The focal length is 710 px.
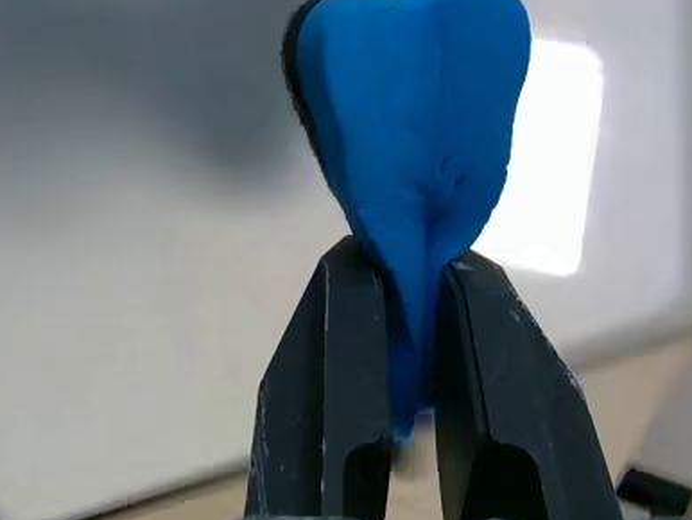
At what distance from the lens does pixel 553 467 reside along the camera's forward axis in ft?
0.26

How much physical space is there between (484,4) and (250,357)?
10.0cm

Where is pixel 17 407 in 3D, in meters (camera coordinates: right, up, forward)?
(-0.074, -0.033, 0.161)

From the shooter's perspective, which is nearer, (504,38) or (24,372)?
(504,38)

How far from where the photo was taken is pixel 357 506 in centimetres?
8.0

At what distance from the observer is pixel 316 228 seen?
0.15 meters

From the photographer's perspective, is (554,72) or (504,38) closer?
(504,38)

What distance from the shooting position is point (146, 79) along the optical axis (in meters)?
0.13

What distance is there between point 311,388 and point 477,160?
4.3 cm

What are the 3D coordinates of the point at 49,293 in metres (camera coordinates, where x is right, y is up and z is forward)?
(-0.062, -0.007, 0.148)

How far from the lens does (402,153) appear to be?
0.336 feet

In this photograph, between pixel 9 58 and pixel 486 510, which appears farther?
pixel 9 58

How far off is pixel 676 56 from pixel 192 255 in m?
0.11

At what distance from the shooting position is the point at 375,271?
10.7 cm

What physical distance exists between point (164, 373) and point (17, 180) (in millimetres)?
55

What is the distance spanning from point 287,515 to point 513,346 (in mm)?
38

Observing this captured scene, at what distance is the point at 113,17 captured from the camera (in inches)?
4.83

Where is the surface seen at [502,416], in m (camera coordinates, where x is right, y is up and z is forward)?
(0.019, -0.019, 0.086)

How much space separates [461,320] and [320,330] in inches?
0.79

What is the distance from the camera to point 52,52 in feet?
0.41

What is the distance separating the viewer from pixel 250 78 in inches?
5.24
